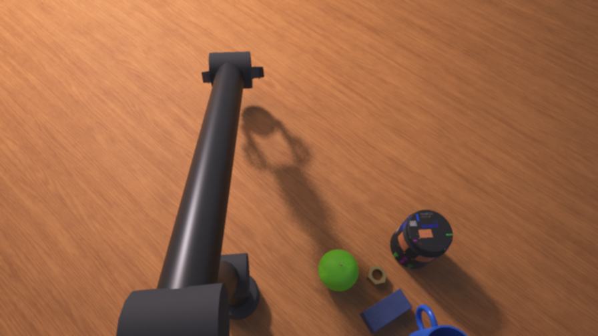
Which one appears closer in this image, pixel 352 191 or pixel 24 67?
pixel 352 191

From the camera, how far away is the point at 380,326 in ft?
1.936

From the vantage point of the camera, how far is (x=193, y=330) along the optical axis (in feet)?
0.724

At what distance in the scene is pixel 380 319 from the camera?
1.955 feet

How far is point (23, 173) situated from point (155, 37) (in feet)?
1.542

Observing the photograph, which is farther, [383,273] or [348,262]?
[383,273]

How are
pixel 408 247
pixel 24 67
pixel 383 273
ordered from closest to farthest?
pixel 408 247 → pixel 383 273 → pixel 24 67

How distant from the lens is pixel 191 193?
0.319m

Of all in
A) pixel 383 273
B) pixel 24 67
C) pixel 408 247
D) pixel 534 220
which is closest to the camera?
pixel 408 247

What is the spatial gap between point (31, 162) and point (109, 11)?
50.5cm

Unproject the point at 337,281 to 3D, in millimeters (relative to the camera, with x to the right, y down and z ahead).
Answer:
(66, 195, 596)

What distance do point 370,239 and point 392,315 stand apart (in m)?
0.149

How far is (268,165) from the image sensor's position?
2.524 ft

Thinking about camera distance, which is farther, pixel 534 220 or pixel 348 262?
pixel 534 220

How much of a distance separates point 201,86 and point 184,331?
74.4cm

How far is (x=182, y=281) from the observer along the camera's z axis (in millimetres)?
250

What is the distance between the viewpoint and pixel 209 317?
8.84 inches

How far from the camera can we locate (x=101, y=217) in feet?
2.277

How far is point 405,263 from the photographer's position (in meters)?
0.654

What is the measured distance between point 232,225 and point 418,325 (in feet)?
1.271

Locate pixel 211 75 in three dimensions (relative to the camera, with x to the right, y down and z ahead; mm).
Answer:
(-134, -142, 534)

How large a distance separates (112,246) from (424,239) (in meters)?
0.579

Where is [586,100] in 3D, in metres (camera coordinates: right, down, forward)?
(0.754, -0.177, 0.907)
